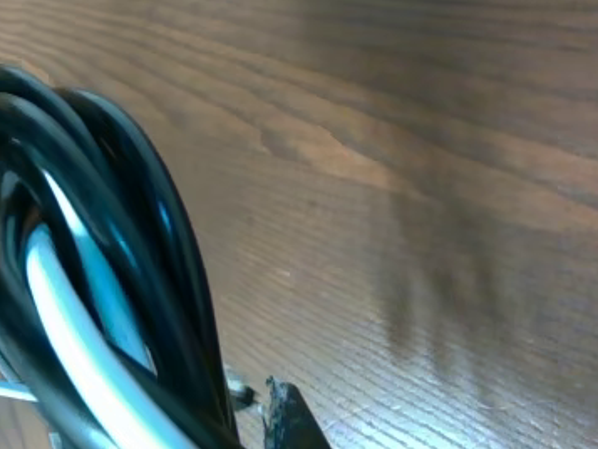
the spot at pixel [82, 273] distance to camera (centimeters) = 8.5
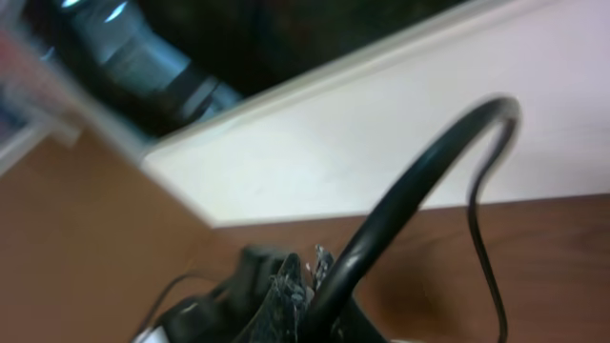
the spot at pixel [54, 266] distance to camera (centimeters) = 81.9
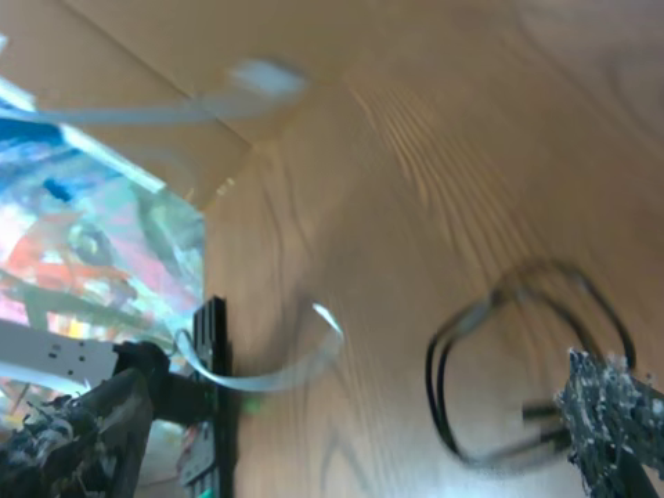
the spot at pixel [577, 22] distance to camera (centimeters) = 52.4
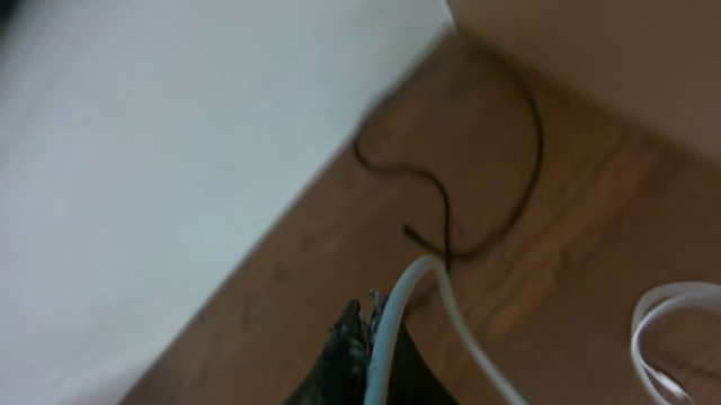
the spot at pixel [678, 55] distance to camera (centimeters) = 28.2
